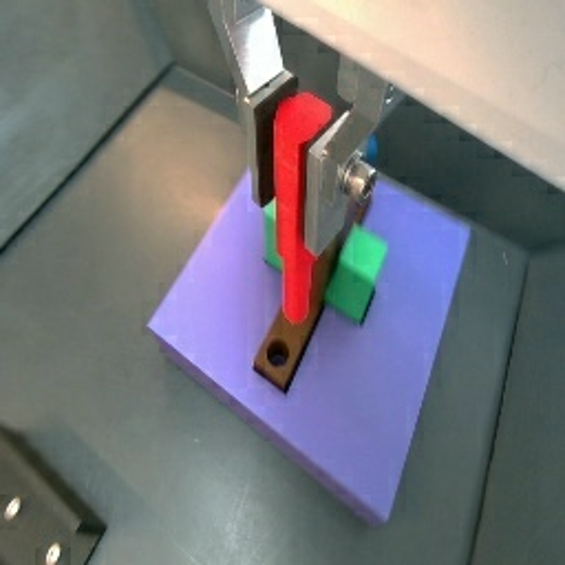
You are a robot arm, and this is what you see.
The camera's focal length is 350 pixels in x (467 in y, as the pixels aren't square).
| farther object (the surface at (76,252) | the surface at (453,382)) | The surface at (76,252). |
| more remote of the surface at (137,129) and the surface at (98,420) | The surface at (137,129). |
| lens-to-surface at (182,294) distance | 32 cm. |
